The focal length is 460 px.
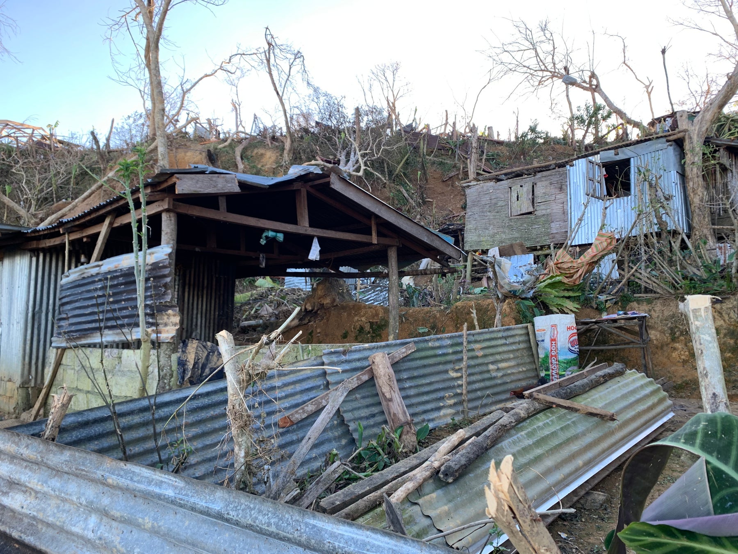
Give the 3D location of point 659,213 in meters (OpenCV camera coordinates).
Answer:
(6.59, -1.45, 10.44)

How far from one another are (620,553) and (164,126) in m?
15.3

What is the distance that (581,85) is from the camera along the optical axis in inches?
810

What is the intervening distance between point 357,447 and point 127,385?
3.66m

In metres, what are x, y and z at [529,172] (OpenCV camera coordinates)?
(6.42, -4.16, 18.41)

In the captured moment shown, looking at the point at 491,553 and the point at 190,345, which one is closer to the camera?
the point at 491,553

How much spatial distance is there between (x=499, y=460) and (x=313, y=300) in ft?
29.4

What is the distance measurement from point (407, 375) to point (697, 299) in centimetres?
280

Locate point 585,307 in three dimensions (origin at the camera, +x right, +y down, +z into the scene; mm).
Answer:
(4634, 653, 9836)

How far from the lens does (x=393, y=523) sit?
2.59 m

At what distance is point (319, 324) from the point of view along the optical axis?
11.7m

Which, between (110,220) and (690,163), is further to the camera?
(690,163)

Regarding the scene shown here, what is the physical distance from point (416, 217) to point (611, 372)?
1807 centimetres

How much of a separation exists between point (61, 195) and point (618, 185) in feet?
72.9

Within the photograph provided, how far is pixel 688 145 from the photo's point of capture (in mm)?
14547

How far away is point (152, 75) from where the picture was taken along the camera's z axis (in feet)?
44.5

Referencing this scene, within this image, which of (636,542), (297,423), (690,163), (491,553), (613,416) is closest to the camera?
(636,542)

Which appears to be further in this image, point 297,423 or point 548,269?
point 548,269

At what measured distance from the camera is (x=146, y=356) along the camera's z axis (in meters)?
5.32

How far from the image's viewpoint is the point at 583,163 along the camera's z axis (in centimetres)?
1664

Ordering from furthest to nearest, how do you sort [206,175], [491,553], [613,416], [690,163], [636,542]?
[690,163] > [206,175] > [613,416] > [491,553] > [636,542]

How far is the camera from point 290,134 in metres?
24.2

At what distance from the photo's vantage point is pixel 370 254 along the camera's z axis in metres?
10.8
